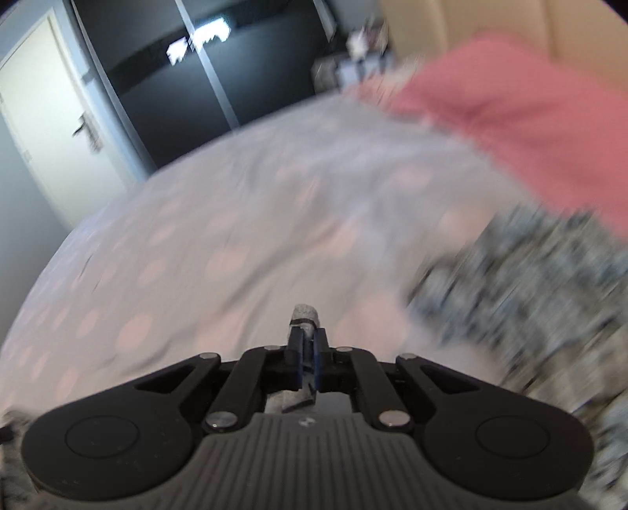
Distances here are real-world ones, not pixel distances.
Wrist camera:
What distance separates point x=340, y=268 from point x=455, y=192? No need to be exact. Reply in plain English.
21 cm or so.
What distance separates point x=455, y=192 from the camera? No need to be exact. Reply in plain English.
The camera is 37 cm from point x=455, y=192.
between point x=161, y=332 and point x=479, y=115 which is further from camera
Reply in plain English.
Point x=479, y=115 is further.
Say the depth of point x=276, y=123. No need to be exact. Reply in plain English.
About 103 cm from the camera.
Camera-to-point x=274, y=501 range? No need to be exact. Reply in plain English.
Close to 4 cm.
